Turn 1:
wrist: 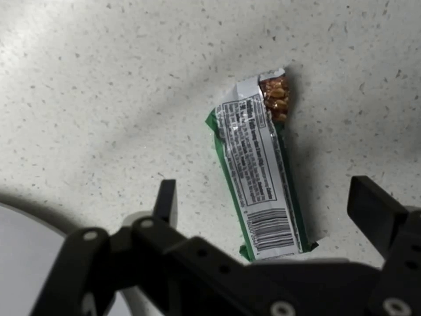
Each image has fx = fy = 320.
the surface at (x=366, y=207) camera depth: 0.143 meters
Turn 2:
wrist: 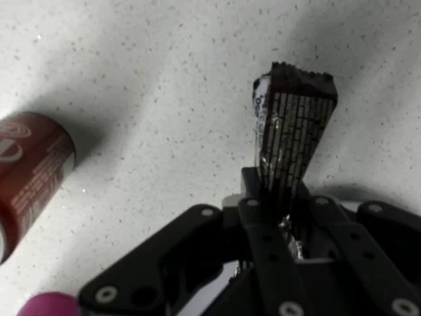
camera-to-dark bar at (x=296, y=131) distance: 0.127 meters
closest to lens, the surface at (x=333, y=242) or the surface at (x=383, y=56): The surface at (x=333, y=242)
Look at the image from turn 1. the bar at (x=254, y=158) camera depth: 0.191 meters
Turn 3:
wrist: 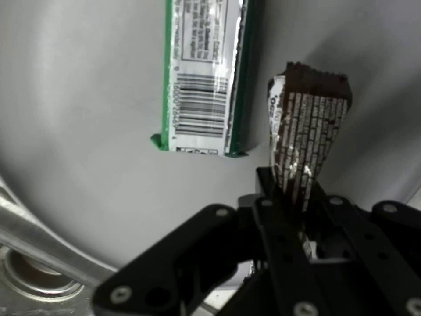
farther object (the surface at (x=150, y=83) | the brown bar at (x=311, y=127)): The surface at (x=150, y=83)
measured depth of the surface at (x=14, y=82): 0.178 meters
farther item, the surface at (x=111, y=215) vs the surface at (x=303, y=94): The surface at (x=111, y=215)
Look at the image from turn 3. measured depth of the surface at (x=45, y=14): 0.165 meters
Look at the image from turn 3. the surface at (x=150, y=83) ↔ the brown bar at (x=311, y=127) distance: 0.097 meters
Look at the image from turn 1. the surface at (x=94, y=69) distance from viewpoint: 0.197 meters
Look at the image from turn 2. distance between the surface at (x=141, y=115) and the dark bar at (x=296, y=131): 0.131 meters
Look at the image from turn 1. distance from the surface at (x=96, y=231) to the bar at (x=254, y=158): 0.108 meters
